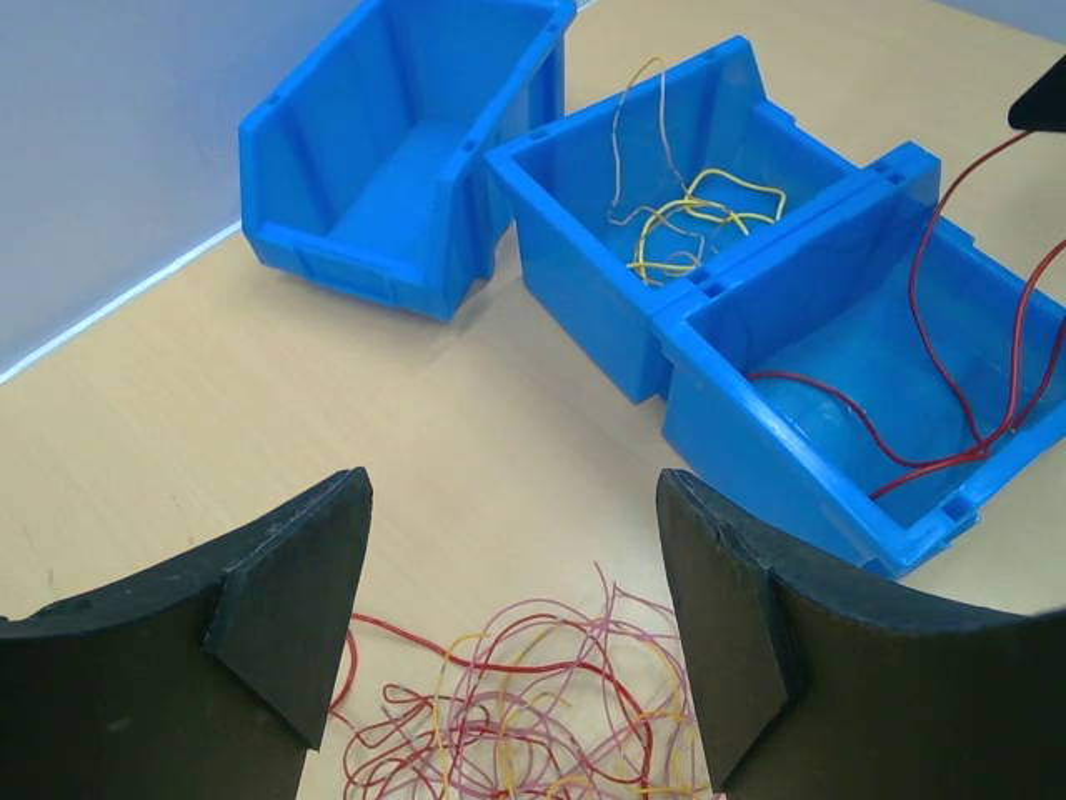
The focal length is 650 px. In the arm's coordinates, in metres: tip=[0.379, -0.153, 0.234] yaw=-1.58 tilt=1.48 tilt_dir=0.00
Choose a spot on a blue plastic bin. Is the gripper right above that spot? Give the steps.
Blue plastic bin: pixel (372, 199)
Spot straight below the gripper: (557, 680)
Gap right in the image ≈ -0.139 m
Gap up in the image ≈ 0.357 m
Image right, in the arm's axes = (cos(yaw), sin(yaw)) = (cos(-1.58), sin(-1.58)) = (-0.009, -1.000)
Image up, in the arm's axes = (-sin(yaw), cos(yaw)) = (1.000, -0.009)
Move = gap right × image right + gap up × image up = -0.139 × (-0.009, -1.000) + 0.357 × (1.000, -0.009) = (0.358, 0.136) m
Goal = tip + move = (0.379, -0.153) + (0.358, 0.136) = (0.737, -0.017) m
Distance to move = √(0.358² + 0.136²) = 0.383 m
Lined up (within 0.02 m)? 0.383 ≥ 0.02, so no
